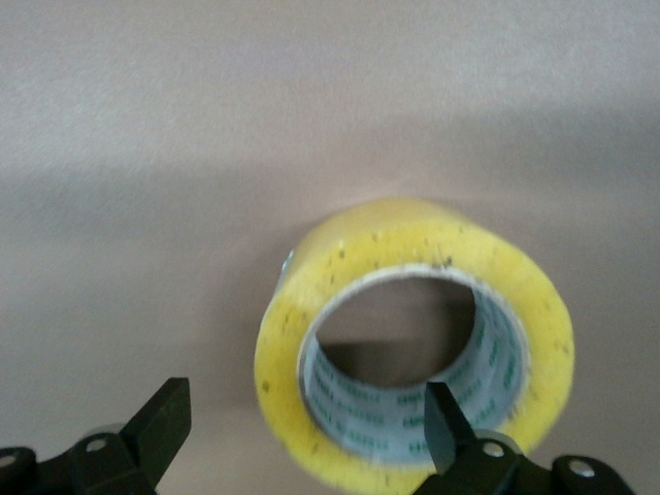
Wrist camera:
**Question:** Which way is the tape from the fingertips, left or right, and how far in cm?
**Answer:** Right 1.8 centimetres

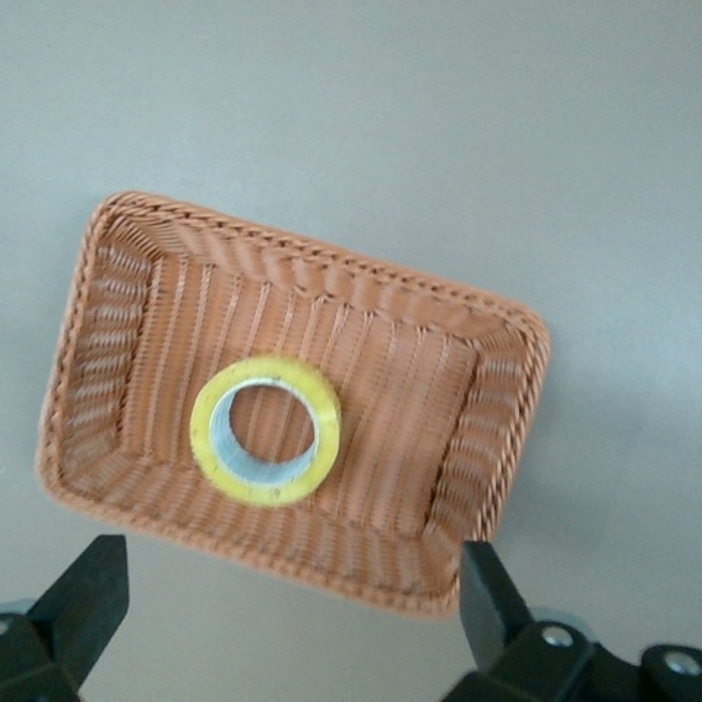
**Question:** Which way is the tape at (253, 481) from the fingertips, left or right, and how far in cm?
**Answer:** Left 4.9 centimetres

